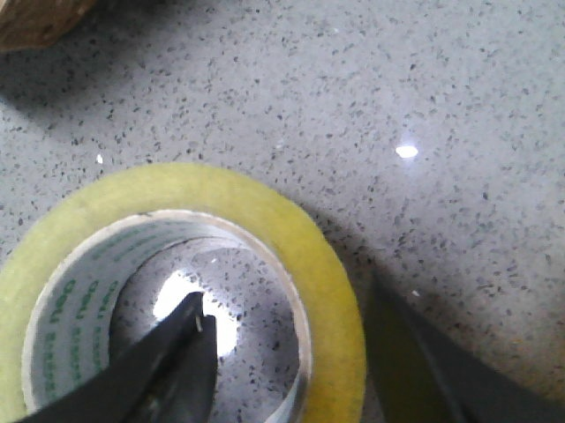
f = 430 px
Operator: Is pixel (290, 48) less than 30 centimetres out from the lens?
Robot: Yes
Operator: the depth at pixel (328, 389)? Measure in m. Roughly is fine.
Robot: ~0.12 metres
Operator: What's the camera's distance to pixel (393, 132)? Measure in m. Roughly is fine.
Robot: ~0.18 metres
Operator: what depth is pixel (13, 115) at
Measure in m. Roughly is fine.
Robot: ~0.19 metres
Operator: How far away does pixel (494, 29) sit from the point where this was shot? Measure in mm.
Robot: ~184 millimetres
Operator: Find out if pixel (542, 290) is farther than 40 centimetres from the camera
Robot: No
